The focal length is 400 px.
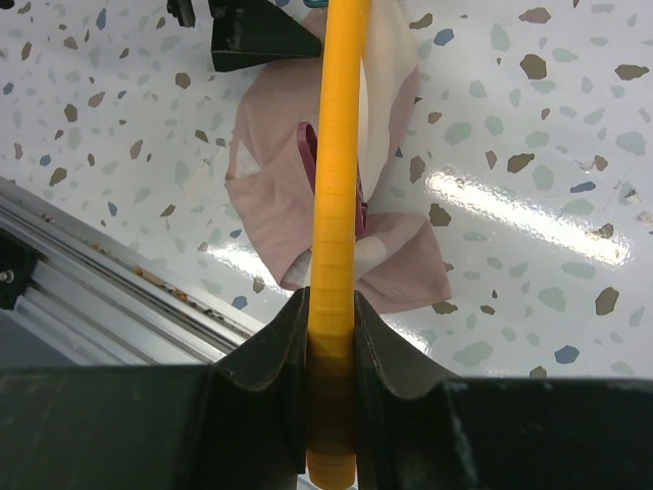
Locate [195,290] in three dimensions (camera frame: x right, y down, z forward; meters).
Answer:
(-0.127, 0.036, 0.365)

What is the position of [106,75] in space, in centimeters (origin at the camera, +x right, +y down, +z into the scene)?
(-23.0, -17.7, 39.9)

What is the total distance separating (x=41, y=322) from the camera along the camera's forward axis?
0.41 metres

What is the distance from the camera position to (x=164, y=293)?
375 mm

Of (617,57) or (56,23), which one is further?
(56,23)

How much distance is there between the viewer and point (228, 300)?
0.35 metres

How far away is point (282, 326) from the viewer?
0.11 metres

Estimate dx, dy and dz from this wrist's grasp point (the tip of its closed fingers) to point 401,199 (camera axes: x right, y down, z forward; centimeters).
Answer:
(5.4, -5.8, 16.6)

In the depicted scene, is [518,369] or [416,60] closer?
[518,369]

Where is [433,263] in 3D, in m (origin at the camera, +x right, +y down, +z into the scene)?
(0.075, 0.010, 0.306)

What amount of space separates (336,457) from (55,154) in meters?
0.46

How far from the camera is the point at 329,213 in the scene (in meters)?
0.10

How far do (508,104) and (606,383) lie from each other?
1.008 feet

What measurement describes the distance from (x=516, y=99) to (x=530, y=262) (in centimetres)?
12.1

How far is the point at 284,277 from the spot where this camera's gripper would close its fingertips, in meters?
0.18

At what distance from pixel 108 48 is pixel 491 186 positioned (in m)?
0.39

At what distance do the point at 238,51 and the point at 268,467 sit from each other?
287 mm

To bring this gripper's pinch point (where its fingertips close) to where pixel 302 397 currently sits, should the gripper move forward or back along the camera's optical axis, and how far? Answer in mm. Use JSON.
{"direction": "back", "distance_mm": 58}

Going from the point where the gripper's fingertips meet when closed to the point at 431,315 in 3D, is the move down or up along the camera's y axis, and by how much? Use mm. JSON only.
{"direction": "down", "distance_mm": 32}

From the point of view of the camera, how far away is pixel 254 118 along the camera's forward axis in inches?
13.78

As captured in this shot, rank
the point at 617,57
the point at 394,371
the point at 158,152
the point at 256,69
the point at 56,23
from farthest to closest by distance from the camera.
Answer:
the point at 56,23 > the point at 158,152 > the point at 256,69 > the point at 617,57 > the point at 394,371

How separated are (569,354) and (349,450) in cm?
24.5

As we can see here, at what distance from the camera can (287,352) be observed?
8.8 centimetres

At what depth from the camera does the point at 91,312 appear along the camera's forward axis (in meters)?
0.39

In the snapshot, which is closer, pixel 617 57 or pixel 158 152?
pixel 617 57

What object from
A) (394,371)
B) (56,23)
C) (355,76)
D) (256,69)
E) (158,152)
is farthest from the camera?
(56,23)

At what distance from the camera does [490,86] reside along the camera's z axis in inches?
11.79
